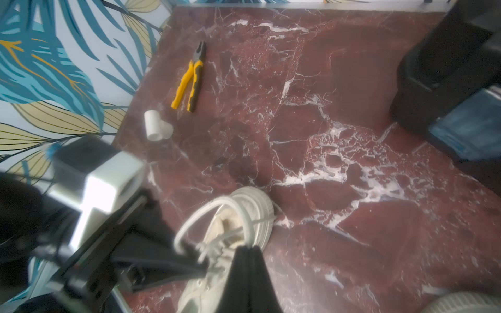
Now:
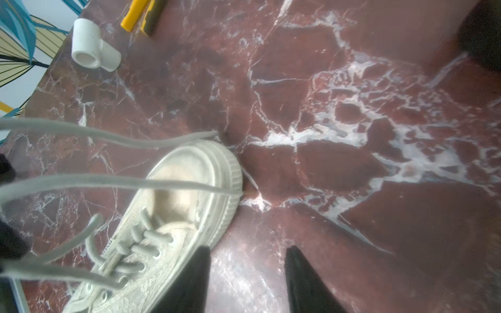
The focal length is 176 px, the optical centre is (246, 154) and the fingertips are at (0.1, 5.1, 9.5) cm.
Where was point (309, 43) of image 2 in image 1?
[304, 115]
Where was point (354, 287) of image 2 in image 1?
[350, 268]
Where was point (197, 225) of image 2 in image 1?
[252, 242]
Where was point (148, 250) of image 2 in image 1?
[226, 259]
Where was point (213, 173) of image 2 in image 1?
[258, 210]
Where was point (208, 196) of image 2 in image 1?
[257, 224]
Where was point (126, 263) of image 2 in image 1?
[215, 268]
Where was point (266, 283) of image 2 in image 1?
[297, 273]
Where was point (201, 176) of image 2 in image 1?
[251, 213]
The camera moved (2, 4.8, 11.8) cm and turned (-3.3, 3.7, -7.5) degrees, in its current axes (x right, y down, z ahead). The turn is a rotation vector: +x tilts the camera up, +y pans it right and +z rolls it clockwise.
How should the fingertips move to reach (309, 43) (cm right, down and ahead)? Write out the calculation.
Match in image 1: (304, 115)
Lens distortion: small
With the camera's turn undone = (304, 115) rotated by (3.3, -3.7, 7.5) degrees = (298, 112)
Parallax in y = 112 - 43 = 69 px
Pixels from centre = 112 - 154 = -42 px
Depth = (focal length · move down - pixels from centre · move ahead) / parallax = (176 · 4.8 - (-42) · 11.8) / 69 = (844.8 - (-495.6)) / 69 = 1340.4 / 69 = 19.4 cm
Right of the camera ≈ 7.0 cm
Down from the camera ≈ -11.4 cm
From the fingertips = (right, down, depth) - fingertips = (7.0, -11.4, 19.4) - (0.1, 5.1, 9.5) = (6.9, -16.5, 9.9) cm
Between the fingers? no
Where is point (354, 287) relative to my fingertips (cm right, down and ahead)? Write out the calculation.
Match in image 1: (350, 268)
Lens distortion: small
With the camera's turn undone = (350, 268) rotated by (3.3, -3.7, 7.5) degrees = (318, 262)
Parallax in x = 318 - 354 = -36 px
Pixels from centre = 318 - 246 = 72 px
Depth = (focal length · move right - pixels from centre · move ahead) / parallax = (176 · 2 - 72 · 11.8) / (-36) = (352 - 849.6) / (-36) = -497.6 / (-36) = 13.8 cm
Right of the camera ≈ 8.5 cm
Down from the camera ≈ 9.8 cm
From the fingertips = (right, down, depth) - fingertips = (8.5, 9.8, 13.8) - (0.1, 5.1, 9.5) = (8.4, 4.7, 4.3) cm
Between the fingers? no
